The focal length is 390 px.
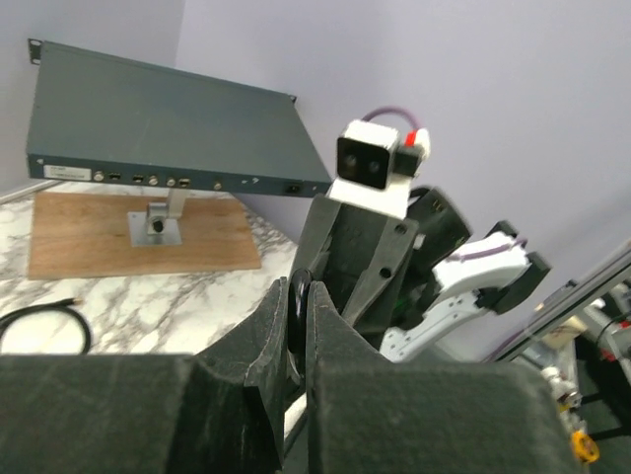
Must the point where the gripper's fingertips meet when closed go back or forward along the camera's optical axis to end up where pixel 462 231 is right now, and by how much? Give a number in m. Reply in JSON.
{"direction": "forward", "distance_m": 0.194}

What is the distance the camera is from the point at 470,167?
0.75 metres

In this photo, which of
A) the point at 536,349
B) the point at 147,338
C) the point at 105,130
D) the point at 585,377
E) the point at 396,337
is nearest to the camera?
the point at 105,130

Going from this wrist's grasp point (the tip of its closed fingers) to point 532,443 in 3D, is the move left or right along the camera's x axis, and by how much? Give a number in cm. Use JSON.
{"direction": "right", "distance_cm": 2.3}

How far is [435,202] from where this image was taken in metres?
0.34

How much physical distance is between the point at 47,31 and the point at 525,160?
85.9 centimetres

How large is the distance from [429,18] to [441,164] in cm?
26.3

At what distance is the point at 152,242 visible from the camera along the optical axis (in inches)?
31.96

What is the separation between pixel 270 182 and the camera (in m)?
0.63

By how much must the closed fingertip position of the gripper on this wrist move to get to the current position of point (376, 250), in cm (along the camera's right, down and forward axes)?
(4.5, -1.3, 10.9)

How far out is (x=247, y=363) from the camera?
74 mm

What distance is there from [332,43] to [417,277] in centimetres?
57.2

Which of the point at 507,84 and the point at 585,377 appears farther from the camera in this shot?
the point at 585,377

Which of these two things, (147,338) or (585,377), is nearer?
(147,338)

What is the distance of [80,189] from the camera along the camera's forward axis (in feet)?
2.79

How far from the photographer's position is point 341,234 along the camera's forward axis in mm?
287

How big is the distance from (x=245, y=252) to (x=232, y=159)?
0.33 m

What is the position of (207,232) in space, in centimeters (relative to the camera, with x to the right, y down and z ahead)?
(-25.7, -2.1, 89.7)

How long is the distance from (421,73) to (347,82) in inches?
5.92

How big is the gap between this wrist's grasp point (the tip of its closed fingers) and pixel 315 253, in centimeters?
11.4

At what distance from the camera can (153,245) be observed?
0.81 metres

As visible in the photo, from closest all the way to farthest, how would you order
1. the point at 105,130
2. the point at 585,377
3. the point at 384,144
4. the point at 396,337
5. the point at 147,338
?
1. the point at 384,144
2. the point at 105,130
3. the point at 396,337
4. the point at 147,338
5. the point at 585,377

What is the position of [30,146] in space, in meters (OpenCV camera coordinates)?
(-0.354, -0.117, 0.469)

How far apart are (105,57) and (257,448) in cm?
77.7

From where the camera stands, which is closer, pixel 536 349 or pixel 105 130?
pixel 105 130

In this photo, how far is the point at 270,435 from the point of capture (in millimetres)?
63

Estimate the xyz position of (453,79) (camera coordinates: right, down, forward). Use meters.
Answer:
(0.244, -0.293, 0.693)
